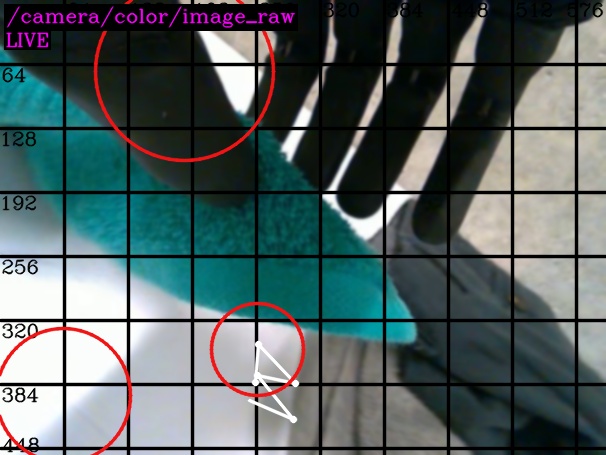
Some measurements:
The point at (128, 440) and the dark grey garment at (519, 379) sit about 21.4 cm from each other.
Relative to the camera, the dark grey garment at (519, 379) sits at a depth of 22.9 cm.
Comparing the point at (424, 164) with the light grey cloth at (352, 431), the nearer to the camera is the light grey cloth at (352, 431).
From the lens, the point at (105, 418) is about 20.9 cm away.
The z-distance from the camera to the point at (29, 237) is 24.6 cm.
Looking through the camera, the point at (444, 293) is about 24.2 cm away.
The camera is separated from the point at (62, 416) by 19.9 cm.
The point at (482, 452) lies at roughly 23.4 cm from the camera.
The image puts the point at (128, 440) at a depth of 20.9 cm.
